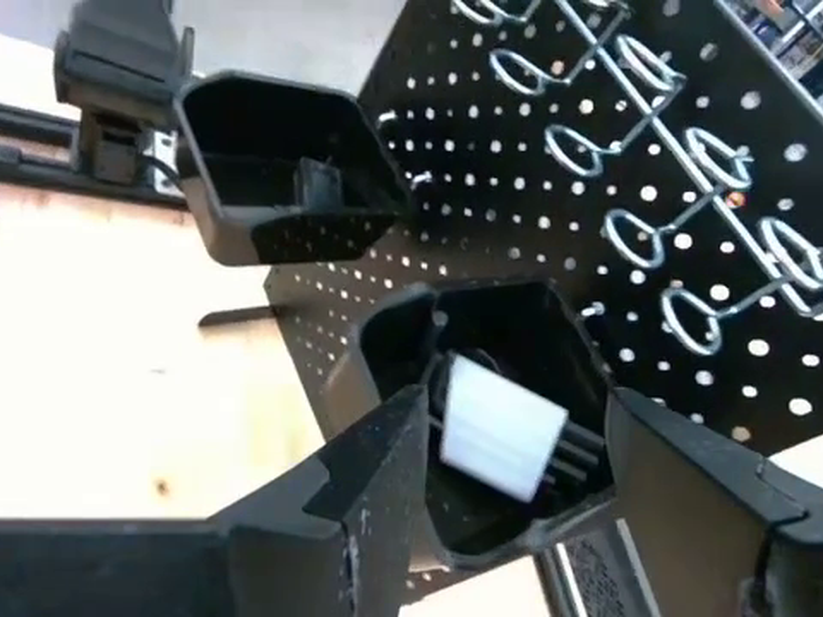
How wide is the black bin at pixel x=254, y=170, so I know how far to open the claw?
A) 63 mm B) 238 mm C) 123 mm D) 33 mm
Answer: C
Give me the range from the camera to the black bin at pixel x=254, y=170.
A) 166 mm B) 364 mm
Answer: B
